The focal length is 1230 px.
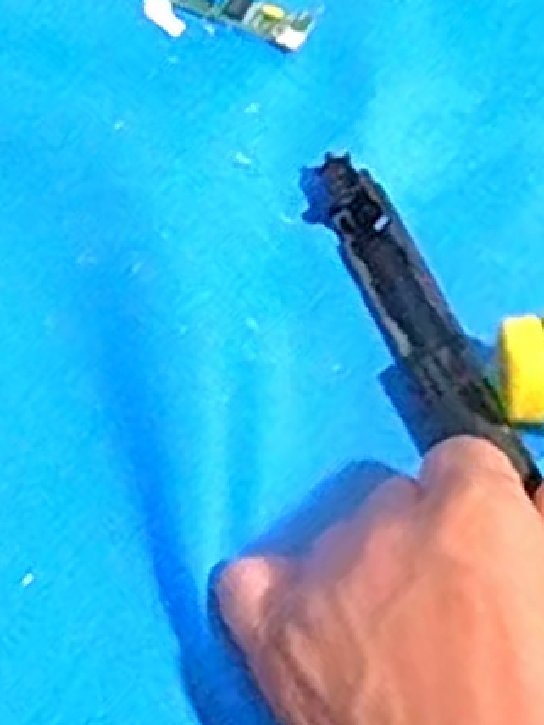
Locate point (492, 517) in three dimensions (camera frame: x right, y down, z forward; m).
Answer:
(0.049, 0.034, 0.284)

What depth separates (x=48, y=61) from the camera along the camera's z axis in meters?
0.412

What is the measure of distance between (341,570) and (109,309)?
0.117 m

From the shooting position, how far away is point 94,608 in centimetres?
33.5

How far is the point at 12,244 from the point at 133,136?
0.055 meters

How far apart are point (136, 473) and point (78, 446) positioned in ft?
0.062

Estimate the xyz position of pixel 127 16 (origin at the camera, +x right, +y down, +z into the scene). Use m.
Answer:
(-0.050, -0.122, 0.424)

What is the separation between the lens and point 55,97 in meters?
0.404

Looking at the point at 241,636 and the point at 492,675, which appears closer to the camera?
the point at 492,675

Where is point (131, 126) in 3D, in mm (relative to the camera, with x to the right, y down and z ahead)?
(-46, -78, 400)

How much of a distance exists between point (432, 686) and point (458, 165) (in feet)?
0.642

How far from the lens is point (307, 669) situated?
0.287m

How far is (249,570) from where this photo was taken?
32.1 centimetres

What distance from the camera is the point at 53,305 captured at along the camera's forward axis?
0.369m

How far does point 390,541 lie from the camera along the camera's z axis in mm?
289

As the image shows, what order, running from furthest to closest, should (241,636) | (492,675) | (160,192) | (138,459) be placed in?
(160,192) > (138,459) > (241,636) > (492,675)

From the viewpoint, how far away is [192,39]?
1.376ft

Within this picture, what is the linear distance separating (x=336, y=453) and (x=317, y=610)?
76mm

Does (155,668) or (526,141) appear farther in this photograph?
(526,141)

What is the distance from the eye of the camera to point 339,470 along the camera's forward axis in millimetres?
357

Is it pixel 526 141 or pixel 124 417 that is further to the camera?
pixel 526 141

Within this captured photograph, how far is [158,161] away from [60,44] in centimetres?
6.2

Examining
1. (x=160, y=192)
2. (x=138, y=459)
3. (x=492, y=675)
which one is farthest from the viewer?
(x=160, y=192)
